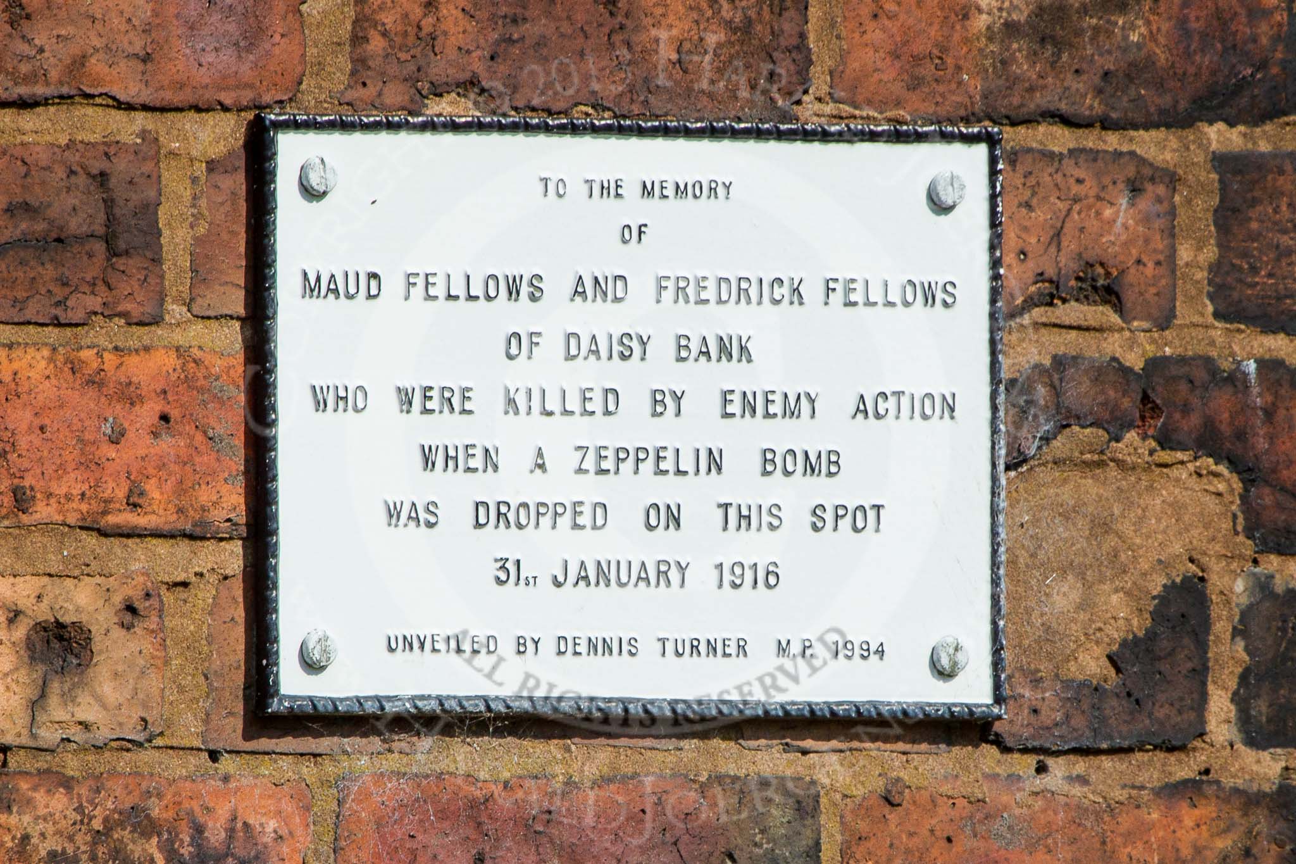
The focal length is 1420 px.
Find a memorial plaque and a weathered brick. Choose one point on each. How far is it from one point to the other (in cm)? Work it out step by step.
Memorial plaque: pixel (631, 421), depth ≈ 64.3 cm
Weathered brick: pixel (1134, 694), depth ≈ 65.2 cm
Gap in the image plane ≈ 26.3 cm
Depth gap = 65.2 − 64.3 = 0.9 cm
Total distance = √(gap in the image plane² + depth gap²) = √(26.3² + 0.9²) = 26.3 cm
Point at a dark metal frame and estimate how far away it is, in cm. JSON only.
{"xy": [607, 705], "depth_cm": 64.5}
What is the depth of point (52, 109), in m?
0.65
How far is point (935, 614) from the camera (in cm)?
64.7
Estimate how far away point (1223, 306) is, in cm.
65.8
